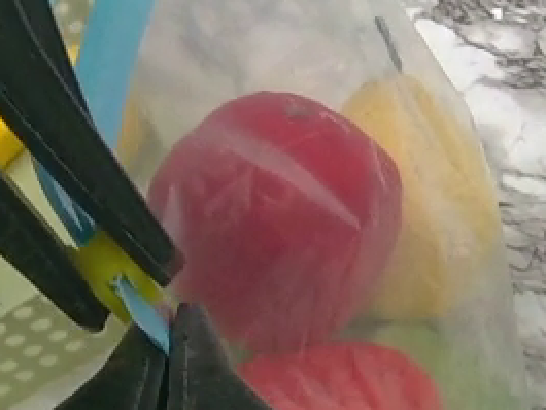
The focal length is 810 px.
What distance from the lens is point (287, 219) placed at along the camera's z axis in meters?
0.208

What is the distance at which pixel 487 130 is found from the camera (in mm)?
413

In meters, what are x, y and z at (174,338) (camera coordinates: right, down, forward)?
(-0.016, 0.021, 0.127)

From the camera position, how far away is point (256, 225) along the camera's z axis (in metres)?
0.205

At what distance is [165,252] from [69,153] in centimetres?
2.2

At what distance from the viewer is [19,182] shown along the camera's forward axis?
48.3 centimetres

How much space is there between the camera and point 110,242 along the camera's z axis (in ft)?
0.400

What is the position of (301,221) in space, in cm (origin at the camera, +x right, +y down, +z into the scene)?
(0.7, 0.4, 20.9)

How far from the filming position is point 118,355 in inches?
4.68

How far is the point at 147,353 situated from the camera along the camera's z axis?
0.391 feet

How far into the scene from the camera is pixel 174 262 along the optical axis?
4.87 inches

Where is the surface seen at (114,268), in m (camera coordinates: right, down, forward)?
(-0.024, 0.010, 0.122)

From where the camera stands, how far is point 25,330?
1.198ft
